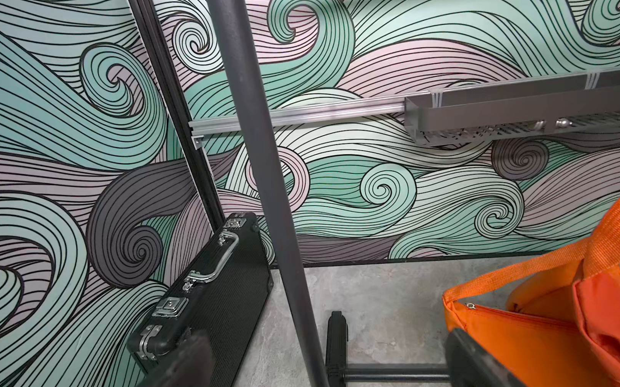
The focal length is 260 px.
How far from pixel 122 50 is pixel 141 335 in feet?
1.452

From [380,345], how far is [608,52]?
0.687 m

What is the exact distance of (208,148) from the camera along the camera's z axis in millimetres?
645

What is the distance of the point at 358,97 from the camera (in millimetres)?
551

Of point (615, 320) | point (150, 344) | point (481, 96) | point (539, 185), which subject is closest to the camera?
point (615, 320)

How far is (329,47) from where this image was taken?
51.7cm

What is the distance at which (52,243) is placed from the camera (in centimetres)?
35.6

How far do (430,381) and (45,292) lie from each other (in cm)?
56.8

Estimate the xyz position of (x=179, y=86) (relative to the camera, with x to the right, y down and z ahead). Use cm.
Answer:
(-28.1, -21.9, 57.9)

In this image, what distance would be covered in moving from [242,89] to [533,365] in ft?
1.353

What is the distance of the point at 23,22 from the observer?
0.341m

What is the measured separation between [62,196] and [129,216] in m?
0.107

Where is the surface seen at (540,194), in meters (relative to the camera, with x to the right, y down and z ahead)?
(0.562, 0.002, 0.587)

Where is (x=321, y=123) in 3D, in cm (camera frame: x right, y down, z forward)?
(2.8, -14.9, 58.8)

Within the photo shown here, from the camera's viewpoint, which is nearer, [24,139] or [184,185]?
[24,139]

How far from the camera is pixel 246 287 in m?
0.524

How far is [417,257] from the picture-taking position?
70.2 centimetres

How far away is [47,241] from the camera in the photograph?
0.350 metres

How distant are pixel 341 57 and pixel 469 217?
48.6 cm

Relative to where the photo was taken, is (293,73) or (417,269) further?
(417,269)

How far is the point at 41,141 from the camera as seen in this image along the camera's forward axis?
0.351 meters

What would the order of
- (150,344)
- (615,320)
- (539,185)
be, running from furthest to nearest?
(539,185), (150,344), (615,320)

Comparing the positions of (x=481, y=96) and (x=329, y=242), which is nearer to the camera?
(x=481, y=96)
